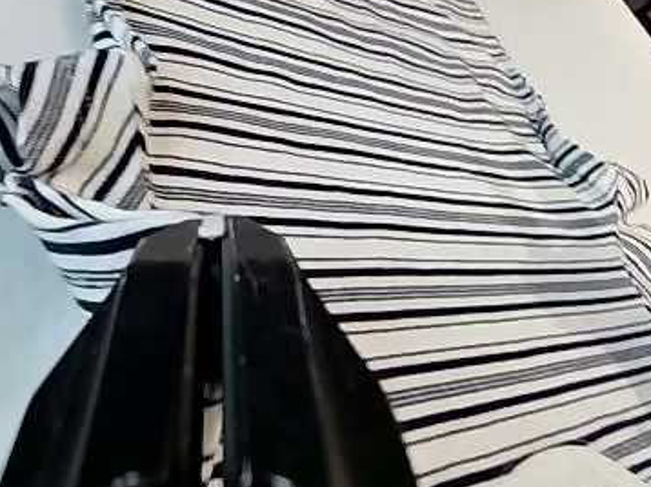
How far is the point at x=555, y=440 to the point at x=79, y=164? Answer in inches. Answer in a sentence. The point at x=555, y=440 and the point at x=79, y=164 sit about 8.2 in from each other.
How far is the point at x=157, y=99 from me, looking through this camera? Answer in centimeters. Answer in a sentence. From the viewpoint of this photo, the point at x=157, y=99 is 18.6 cm away.
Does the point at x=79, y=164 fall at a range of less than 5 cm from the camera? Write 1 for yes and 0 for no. 0
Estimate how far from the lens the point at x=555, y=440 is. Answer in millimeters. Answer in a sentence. The point at x=555, y=440 has a depth from the camera of 239 mm.
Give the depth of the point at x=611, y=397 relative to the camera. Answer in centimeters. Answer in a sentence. From where the picture was taken, the point at x=611, y=397 is about 28.2 cm away.
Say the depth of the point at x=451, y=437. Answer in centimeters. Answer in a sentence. The point at x=451, y=437 has a depth from the camera of 20.3 cm.
